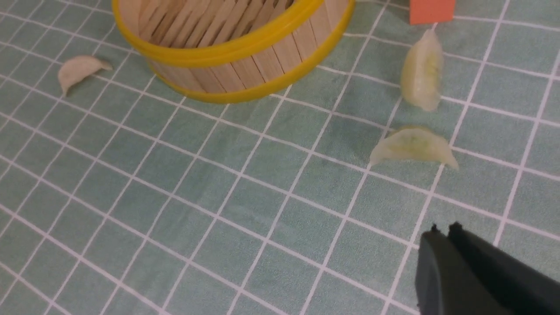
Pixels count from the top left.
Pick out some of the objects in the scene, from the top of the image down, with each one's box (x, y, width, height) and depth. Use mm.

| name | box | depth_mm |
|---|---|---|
| round wooden basket | [112, 0, 243, 103] | 310 |
| pale green fruit wedge | [400, 30, 44, 81] | 301 |
| pale green fruit wedge | [370, 126, 88, 43] | 280 |

